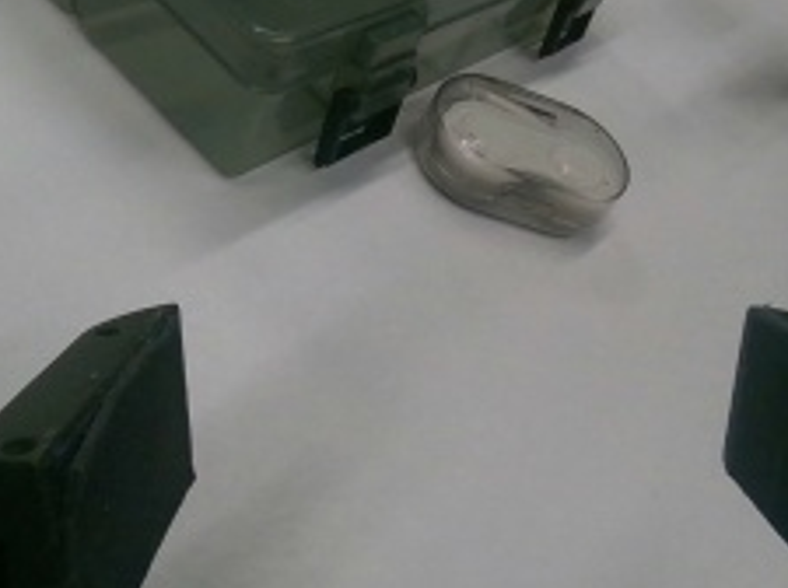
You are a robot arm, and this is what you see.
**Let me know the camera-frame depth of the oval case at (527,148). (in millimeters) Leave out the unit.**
219

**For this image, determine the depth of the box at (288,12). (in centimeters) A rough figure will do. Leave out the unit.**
17

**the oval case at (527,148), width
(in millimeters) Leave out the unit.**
63

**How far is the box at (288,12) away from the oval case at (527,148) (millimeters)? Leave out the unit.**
84

